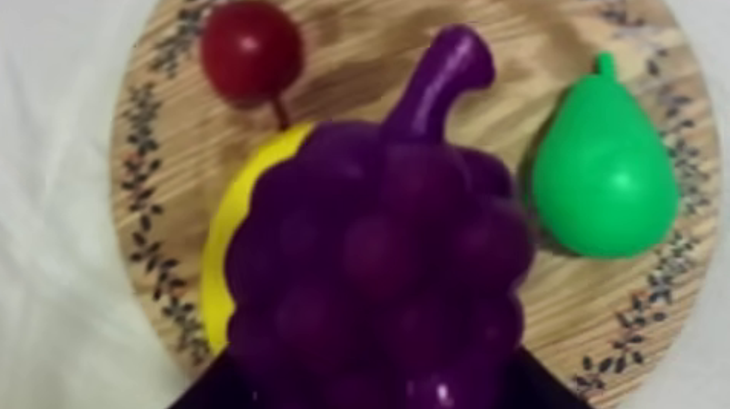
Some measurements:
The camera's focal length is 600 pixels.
Query: Tell me the distance from the viewpoint to the surface at 218,247.
A. 27.7 cm B. 51.2 cm
Result: A
Query: How far is the board near 348,13 from where the picture was taken?
A. 8.3 cm B. 29.6 cm C. 15.7 cm D. 55.9 cm
Result: B
Query: From the camera, how far is the surface at 499,124?
A. 17.8 cm B. 29.2 cm
Result: B
Query: Between the surface at 605,198 and the surface at 114,368, what's closest to the camera?
A. the surface at 114,368 B. the surface at 605,198
Result: B
